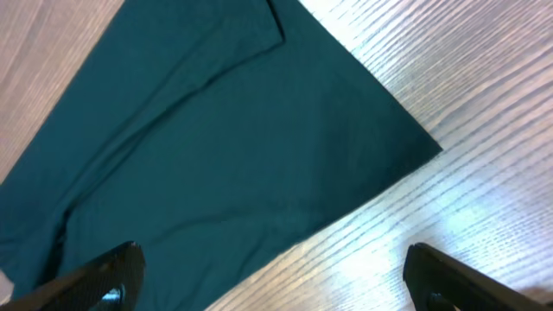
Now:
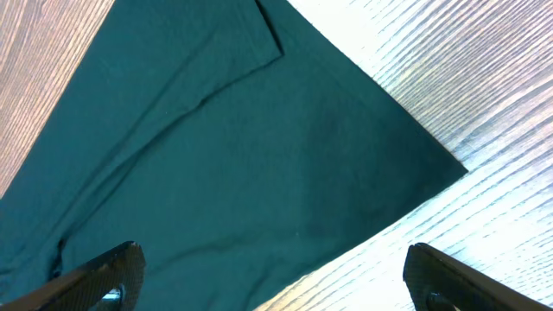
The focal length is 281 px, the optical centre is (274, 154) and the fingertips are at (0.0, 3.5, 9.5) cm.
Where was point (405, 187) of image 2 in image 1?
[388, 164]
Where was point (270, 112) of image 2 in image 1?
[270, 93]
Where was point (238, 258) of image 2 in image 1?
[234, 229]
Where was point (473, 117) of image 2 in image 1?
[449, 102]
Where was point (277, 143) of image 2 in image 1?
[276, 122]
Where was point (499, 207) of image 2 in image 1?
[469, 184]
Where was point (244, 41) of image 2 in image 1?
[251, 26]
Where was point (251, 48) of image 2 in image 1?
[257, 33]
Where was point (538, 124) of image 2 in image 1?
[504, 110]
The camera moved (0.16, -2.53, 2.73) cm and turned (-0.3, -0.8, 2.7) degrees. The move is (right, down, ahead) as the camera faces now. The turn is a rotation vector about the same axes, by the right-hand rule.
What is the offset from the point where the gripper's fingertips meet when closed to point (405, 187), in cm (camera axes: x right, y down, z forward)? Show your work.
Match in image 1: (388, 164)
Lens distortion: small
With the camera's turn undone = (388, 164) rotated by (0.3, 0.8, -2.7) degrees = (393, 157)
Parallax in y = 157 − 187 = -30 px
Pixels from centre = 157 − 154 = 3 px
Depth = (focal length × move down − pixels from centre × move ahead) ÷ parallax = (281 × (-2.53) − 3 × 2.73) ÷ (-30) = (-710.93 − 8.19) ÷ (-30) = -719.12 ÷ (-30) = 24.0 cm
Right of the camera = (x − centre x) × depth ÷ focal length = (405 − 274) × 24.0 ÷ 281 = 11.2 cm
Down from the camera = (y − centre y) × depth ÷ focal length = (187 − 154) × 24.0 ÷ 281 = 2.8 cm
From the fingertips = (right, down, depth) − fingertips = (11.2, 2.8, 24.0) − (0.0, 3.5, 9.5) = (11.2, -0.7, 14.5) cm
Between the fingers? no
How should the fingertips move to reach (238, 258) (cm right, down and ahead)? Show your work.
Match in image 1: (234, 229)
Lens distortion: small
With the camera's turn undone = (234, 229) rotated by (0.3, 0.8, -2.7) degrees = (242, 229)
Parallax in y = 229 − 258 = -29 px
Pixels from centre = 229 − 154 = 75 px
Depth = (focal length × move down − pixels from centre × move ahead) ÷ parallax = (281 × (-2.53) − 75 × 2.73) ÷ (-29) = (-710.93 − 204.75) ÷ (-29) = -915.68 ÷ (-29) = 31.6 cm
Right of the camera = (x − centre x) × depth ÷ focal length = (238 − 274) × 31.6 ÷ 281 = -4.0 cm
Down from the camera = (y − centre y) × depth ÷ focal length = (258 − 154) × 31.6 ÷ 281 = 11.7 cm
From the fingertips = (right, down, depth) − fingertips = (-4.0, 11.7, 31.6) − (0.0, 3.5, 9.5) = (-4.0, 8.2, 22.1) cm
Between the fingers? no
